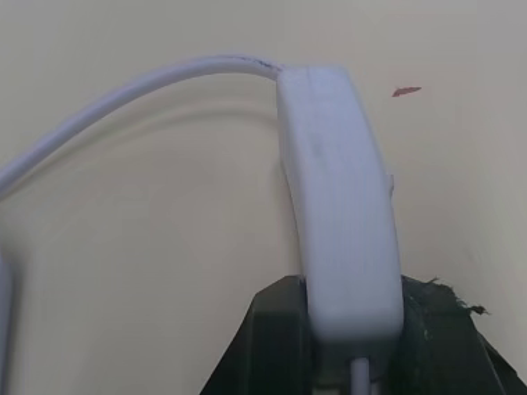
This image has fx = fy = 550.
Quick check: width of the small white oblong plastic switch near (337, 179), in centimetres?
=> Roughly 1.5 centimetres
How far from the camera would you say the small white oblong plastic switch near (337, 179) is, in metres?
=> Roughly 0.088 metres
